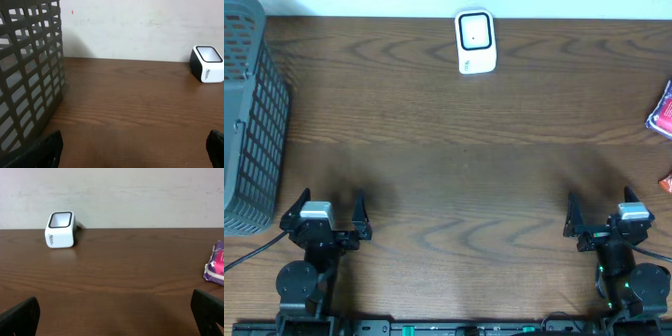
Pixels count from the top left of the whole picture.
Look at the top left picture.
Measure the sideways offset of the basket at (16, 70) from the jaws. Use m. left by 0.149 m
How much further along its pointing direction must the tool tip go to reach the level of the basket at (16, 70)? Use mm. ~108 mm
